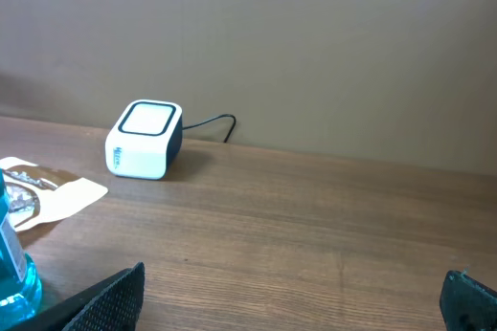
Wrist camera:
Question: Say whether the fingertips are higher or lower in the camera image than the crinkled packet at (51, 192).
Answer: lower

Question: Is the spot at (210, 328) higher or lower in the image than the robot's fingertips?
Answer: lower

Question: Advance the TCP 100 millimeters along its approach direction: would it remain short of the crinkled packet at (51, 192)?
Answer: yep

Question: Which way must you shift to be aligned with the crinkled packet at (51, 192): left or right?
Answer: left

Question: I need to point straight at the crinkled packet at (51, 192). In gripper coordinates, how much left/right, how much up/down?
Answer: 307 millimeters left and 115 millimeters down

